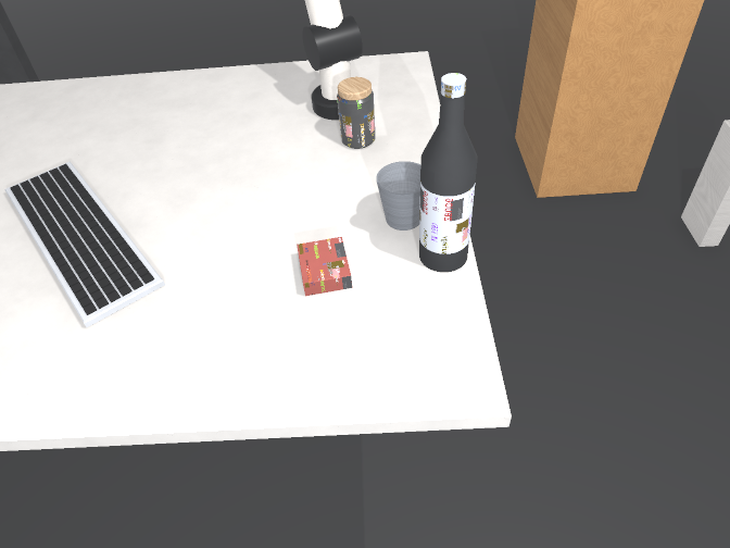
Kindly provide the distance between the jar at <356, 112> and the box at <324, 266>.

Close to 349 mm.

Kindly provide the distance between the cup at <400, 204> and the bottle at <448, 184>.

Close to 153 mm.

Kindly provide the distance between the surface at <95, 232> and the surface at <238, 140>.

Close to 348 mm.

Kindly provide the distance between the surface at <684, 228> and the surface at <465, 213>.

Close to 1565 mm.

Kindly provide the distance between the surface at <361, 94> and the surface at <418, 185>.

Close to 219 mm.

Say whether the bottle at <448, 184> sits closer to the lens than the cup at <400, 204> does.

yes

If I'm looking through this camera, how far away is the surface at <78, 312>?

Maybe 869 mm.

